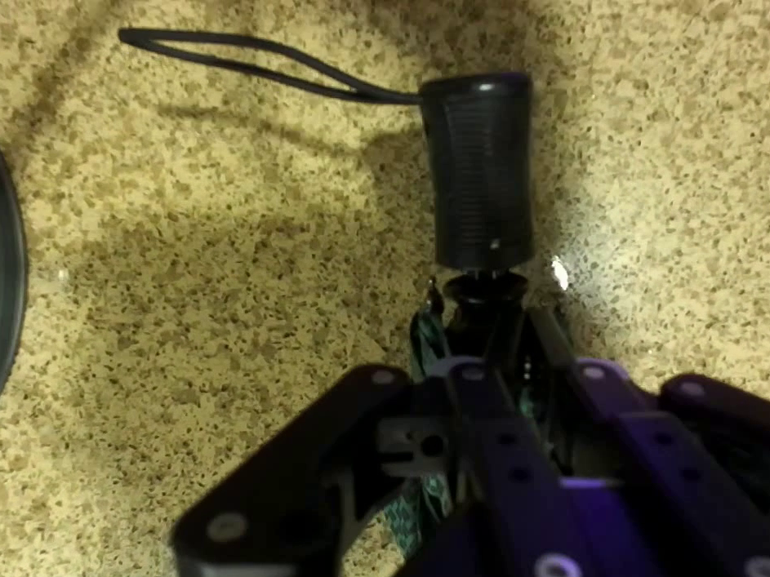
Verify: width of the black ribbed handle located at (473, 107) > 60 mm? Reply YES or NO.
NO

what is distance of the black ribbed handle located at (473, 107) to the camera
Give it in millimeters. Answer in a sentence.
The black ribbed handle located at (473, 107) lies at roughly 152 mm from the camera.

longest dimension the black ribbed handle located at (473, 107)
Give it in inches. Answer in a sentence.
The span of the black ribbed handle located at (473, 107) along its longest direction is 2.0 in.

